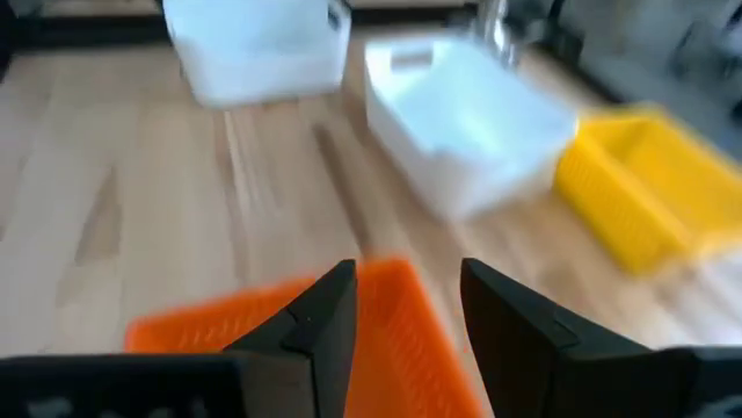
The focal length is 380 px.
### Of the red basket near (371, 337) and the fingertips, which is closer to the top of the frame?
the fingertips

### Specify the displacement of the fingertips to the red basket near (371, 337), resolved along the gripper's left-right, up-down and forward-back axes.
0.016 meters to the left, then 0.122 meters down, then 0.122 meters forward

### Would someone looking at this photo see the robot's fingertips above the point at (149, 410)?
yes

